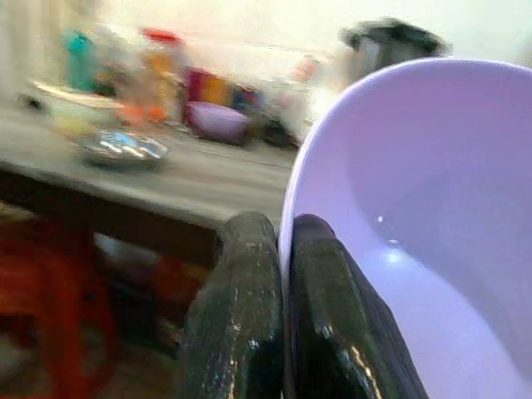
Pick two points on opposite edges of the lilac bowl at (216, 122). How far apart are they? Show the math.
True span ≈ 14.8 cm
Opposite edges: (191, 117), (246, 128)
Span in the image = sqrt((246 - 191)^2 + (128 - 117)^2) = 56 px
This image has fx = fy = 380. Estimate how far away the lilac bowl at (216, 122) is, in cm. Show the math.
Depth = focal length * true span / span in the image = 380 * 14.8 / 56 = 100.4 cm
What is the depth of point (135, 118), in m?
0.905
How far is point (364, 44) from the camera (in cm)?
76.7
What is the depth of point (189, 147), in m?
0.843
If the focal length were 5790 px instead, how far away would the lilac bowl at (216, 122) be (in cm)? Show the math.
Depth = focal length * true span / span in the image = 5790 * 14.8 / 56 = 1530.2 cm
